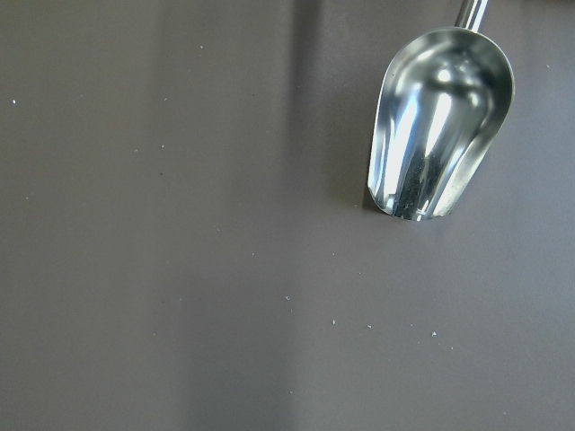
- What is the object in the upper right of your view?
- A shiny metal scoop
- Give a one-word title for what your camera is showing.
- Scoop
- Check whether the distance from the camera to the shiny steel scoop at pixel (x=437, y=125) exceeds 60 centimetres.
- no
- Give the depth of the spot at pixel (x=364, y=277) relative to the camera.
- 34.2 centimetres
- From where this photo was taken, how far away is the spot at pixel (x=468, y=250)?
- 33.9 centimetres
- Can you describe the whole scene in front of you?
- A shiny metal scoop lies on a plain dark grey-brown surface, with its handle running out of the top of the view. Small pale specks are scattered over the surface, which is otherwise mostly empty.
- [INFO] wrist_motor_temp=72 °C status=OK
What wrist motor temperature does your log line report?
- The log line reports a wrist motor temperature of 72 °C.
